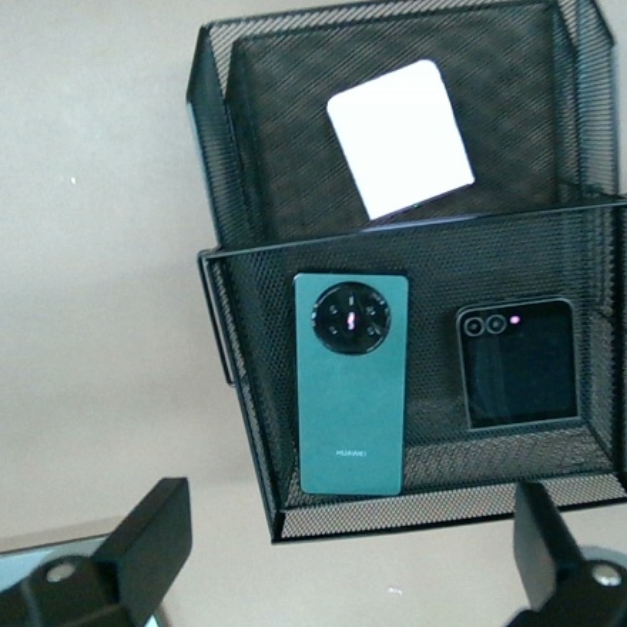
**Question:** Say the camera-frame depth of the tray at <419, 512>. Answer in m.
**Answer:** Around 0.368 m

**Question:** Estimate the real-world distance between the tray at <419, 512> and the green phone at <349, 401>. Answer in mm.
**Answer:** Around 91 mm

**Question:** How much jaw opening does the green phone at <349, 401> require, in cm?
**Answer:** Around 6.8 cm

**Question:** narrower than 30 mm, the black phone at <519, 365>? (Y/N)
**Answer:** N

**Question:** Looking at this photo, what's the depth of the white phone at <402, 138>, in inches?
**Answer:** Around 14.0 in

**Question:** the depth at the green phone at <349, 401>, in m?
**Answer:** Around 0.352 m

